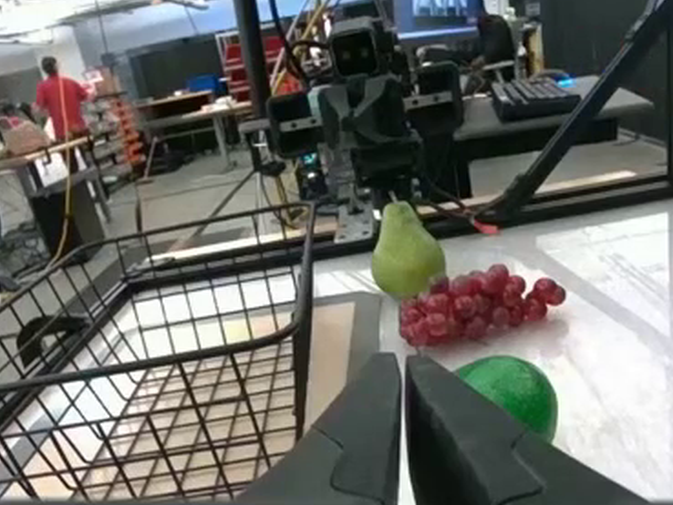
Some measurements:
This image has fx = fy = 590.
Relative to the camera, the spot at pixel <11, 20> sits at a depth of 4.106m.
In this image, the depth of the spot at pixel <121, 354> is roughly 0.533m.
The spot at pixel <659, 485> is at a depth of 0.287m.
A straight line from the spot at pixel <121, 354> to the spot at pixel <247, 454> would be 0.226m long.
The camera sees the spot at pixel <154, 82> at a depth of 4.224m.
